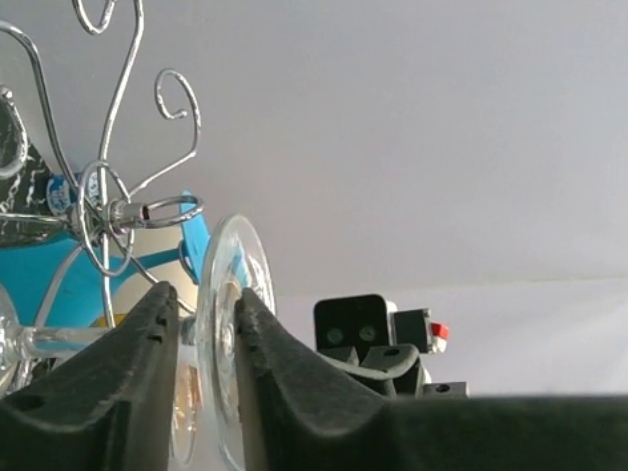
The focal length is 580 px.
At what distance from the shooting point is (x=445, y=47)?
2.338 ft

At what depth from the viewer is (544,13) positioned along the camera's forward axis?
2.243ft

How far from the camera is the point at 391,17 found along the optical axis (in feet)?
2.23

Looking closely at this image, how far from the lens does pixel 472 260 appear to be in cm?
101.7

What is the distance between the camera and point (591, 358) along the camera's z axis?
3.120 ft

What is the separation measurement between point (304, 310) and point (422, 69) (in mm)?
512

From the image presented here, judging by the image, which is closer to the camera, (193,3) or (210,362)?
(210,362)

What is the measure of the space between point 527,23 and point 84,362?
2.337 feet

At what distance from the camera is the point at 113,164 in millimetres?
838

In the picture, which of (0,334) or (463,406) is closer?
(463,406)

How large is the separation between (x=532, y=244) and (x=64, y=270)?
2.666 feet

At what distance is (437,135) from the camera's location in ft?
2.67

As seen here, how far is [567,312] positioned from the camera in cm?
101.0

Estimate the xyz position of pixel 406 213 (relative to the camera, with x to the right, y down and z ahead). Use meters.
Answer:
(0.138, -0.034, 0.933)

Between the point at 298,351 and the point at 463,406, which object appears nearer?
the point at 463,406

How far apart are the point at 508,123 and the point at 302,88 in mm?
273

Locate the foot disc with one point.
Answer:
(222, 331)

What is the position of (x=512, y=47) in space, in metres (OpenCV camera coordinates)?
(0.227, -0.220, 0.716)
